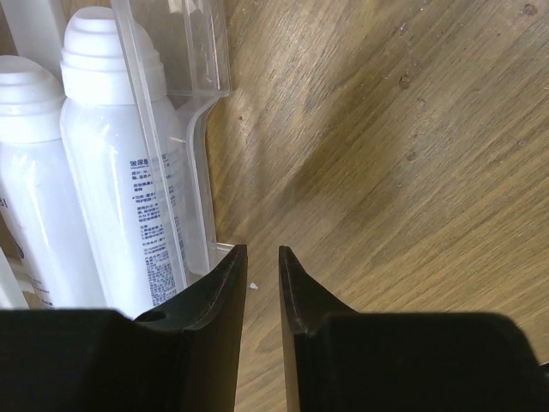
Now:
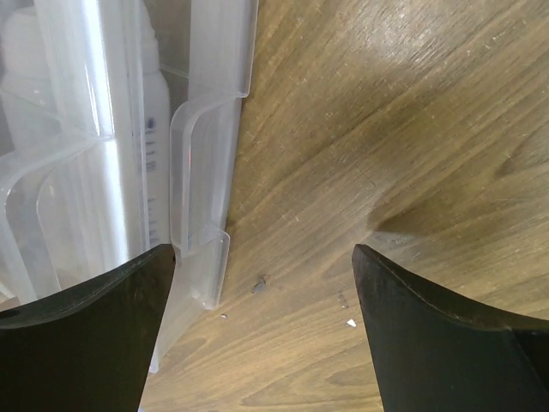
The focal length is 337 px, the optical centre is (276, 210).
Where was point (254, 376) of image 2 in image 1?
hidden
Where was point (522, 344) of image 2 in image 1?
on the gripper
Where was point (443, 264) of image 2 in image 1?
[300, 204]
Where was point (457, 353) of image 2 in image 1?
on the gripper
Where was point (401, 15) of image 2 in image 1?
out of view
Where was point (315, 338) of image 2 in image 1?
hidden
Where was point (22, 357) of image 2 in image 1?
on the gripper
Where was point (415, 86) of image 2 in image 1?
[217, 49]
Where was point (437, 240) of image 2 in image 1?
[287, 183]
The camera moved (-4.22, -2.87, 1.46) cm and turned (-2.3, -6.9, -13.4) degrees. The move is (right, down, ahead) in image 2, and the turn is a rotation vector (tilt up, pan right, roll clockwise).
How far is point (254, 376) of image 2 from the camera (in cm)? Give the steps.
Same point in image 1: hidden, so can't triangulate
Estimated depth ≈ 27.4 cm
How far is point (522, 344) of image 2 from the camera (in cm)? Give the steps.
Same point in image 1: it moves with the camera, so can't triangulate
Estimated depth ≈ 4.8 cm
